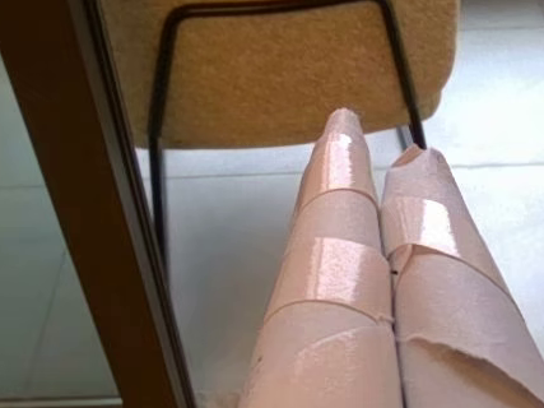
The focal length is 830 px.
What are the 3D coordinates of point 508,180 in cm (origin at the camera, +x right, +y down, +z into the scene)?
(54.0, -5.2, 185.5)

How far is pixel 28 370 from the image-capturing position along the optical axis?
1266 millimetres

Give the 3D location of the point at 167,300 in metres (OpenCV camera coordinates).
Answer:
(-0.147, 0.138, 1.165)

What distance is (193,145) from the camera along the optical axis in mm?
1413

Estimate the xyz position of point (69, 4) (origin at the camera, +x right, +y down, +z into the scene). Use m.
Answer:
(-0.200, -0.196, 0.832)

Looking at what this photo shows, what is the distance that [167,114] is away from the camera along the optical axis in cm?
135.4

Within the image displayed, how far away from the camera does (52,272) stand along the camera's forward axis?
111.6 centimetres

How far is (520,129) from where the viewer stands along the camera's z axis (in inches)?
77.94

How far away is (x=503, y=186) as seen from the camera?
1.842 m

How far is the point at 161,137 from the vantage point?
1.380 m

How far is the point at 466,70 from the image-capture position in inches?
85.08

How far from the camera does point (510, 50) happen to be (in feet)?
7.260

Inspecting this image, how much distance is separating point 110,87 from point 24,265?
31.0cm

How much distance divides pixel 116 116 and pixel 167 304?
324 mm

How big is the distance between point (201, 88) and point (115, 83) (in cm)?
36.4
